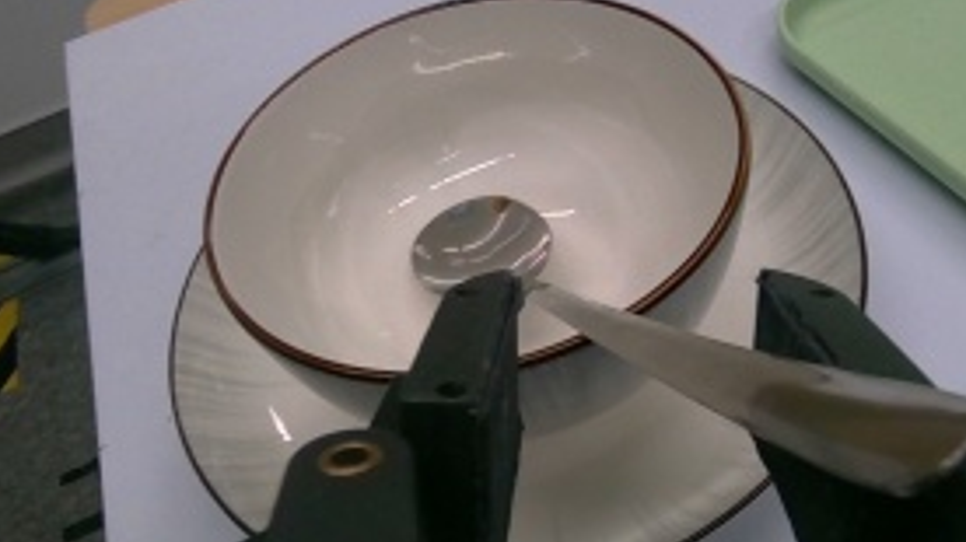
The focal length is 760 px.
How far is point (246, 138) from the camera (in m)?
0.176
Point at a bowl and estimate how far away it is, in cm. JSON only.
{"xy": [540, 99], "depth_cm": 19.8}
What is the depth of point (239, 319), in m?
0.144
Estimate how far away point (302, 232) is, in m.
0.181
